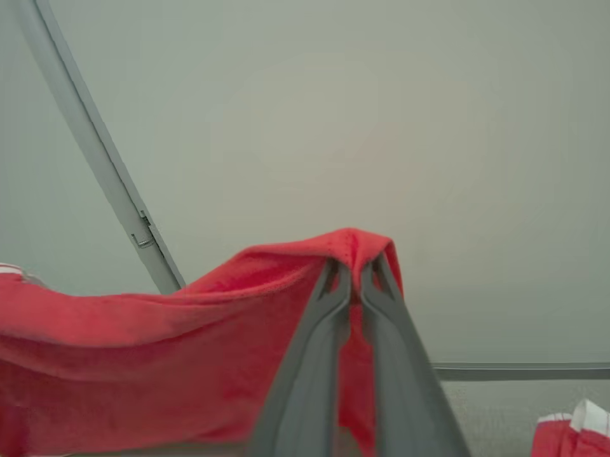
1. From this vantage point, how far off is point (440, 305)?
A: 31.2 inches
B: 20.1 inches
B: 20.1 inches
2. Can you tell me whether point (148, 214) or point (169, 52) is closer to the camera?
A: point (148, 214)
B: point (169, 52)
B: point (169, 52)
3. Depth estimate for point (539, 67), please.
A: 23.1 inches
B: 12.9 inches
B: 12.9 inches
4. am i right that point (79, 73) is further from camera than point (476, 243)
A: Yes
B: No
A: Yes
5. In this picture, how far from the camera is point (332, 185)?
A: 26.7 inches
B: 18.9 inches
B: 18.9 inches
